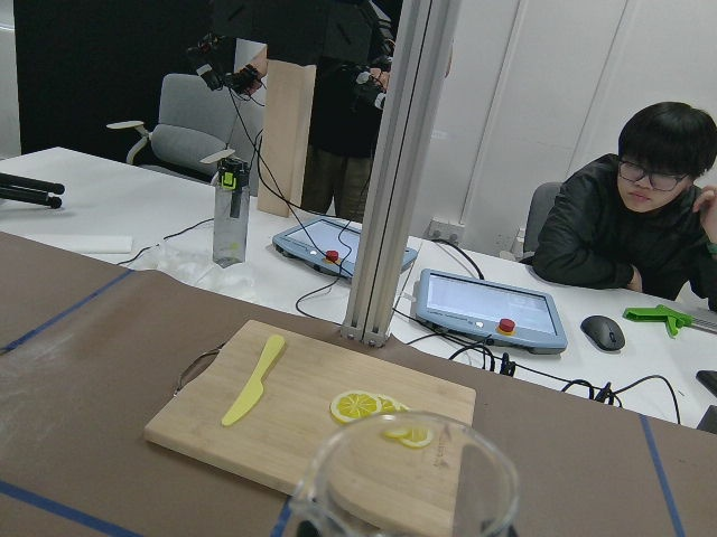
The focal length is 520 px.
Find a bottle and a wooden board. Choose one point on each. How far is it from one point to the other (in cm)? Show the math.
Bottle: at (232, 179), depth ≈ 100.6 cm
Wooden board: at (267, 448), depth ≈ 54.0 cm
Difference across the image ≈ 38.9 cm
Depth difference = 100.6 - 54.0 = 46.6 cm
Total distance = √(difference across the image² + depth difference²) = √(38.9² + 46.6²) = 60.7 cm
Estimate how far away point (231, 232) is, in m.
1.073
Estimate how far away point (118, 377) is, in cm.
62.1
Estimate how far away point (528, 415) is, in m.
0.679
